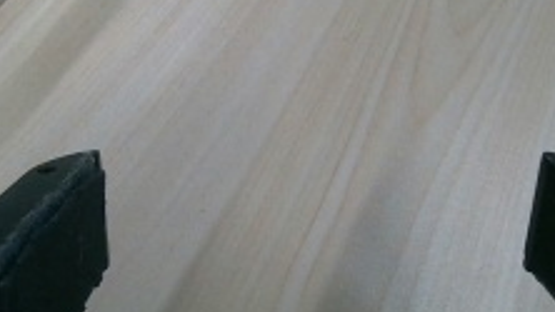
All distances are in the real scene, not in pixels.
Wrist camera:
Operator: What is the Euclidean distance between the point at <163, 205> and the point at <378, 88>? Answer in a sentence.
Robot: Measured in 3D, the distance from the point at <163, 205> to the point at <378, 88> is 3 inches.
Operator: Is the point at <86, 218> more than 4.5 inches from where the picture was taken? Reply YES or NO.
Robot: NO.
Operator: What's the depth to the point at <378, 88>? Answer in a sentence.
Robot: The depth of the point at <378, 88> is 7 inches.
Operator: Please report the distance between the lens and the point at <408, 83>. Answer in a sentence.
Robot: Along the camera's viewing axis, the point at <408, 83> is 7 inches out.
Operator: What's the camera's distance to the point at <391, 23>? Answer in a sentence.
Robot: In this image, the depth of the point at <391, 23> is roughly 7 inches.
